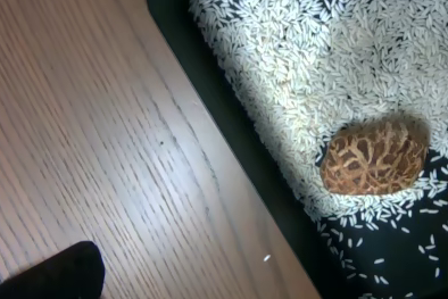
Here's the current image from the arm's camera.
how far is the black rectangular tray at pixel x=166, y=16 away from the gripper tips The straight-line distance between the gripper tips and the black rectangular tray at pixel x=166, y=16 is 171 millimeters.
